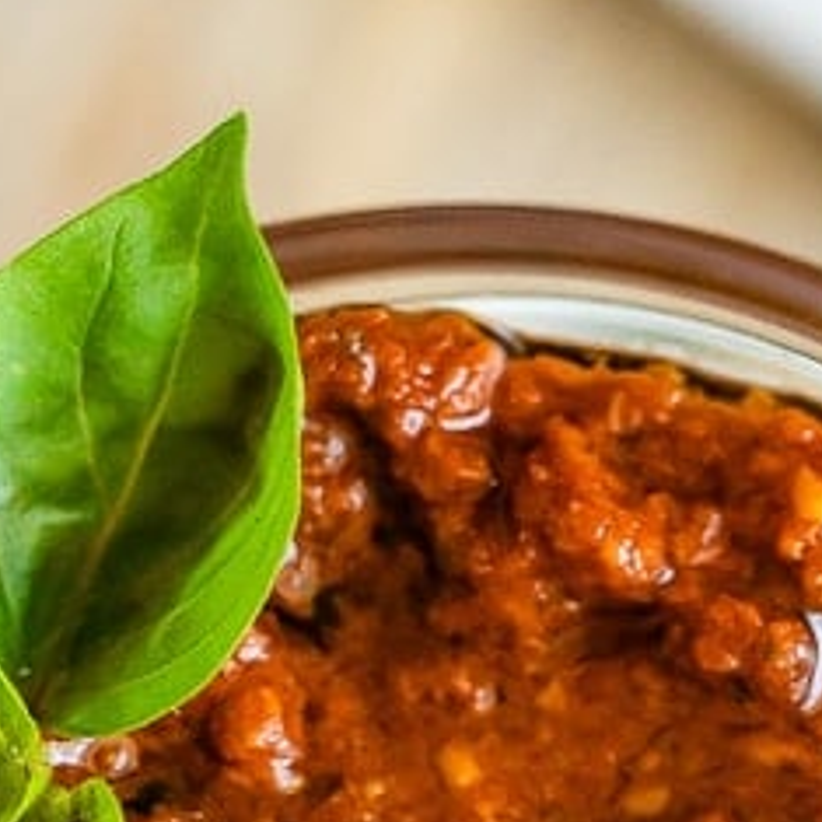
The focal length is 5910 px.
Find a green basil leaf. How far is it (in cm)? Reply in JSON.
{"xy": [96, 452], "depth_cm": 25.4}
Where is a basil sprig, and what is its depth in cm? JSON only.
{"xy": [29, 634], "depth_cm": 25.5}
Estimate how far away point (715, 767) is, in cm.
25.9
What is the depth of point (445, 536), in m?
0.260
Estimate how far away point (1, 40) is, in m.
0.325
